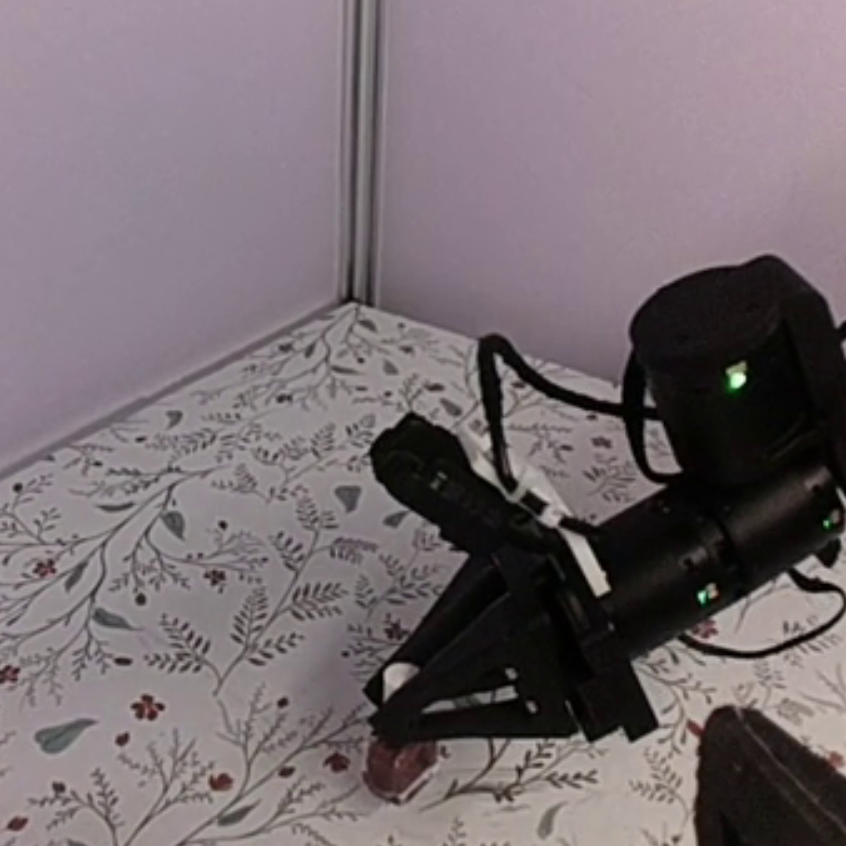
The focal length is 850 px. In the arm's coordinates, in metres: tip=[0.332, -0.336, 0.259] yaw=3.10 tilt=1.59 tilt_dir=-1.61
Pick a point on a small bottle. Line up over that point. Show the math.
Small bottle: at (404, 764)
Going straight down, the gripper lands: below the picture
Error right in the picture ≈ 0.033 m
Error up in the picture ≈ 0.161 m
Picture right, in the arm's axes = (cos(yaw), sin(yaw)) = (cos(3.10), sin(3.10)) = (-0.999, 0.042)
Picture up, in the arm's axes = (-sin(yaw), cos(yaw)) = (-0.042, -0.999)
Move = error right × picture right + error up × picture up = 0.033 × (-0.999, 0.042) + 0.161 × (-0.042, -0.999) = (-0.040, -0.159) m
New position = tip + move = (0.332, -0.336) + (-0.040, -0.159) = (0.292, -0.495) m
Distance to move = √((-0.040)² + (-0.159)²) = 0.164 m
Lined up to begin with (within 0.02 m)? 0.164 ≥ 0.02, so no
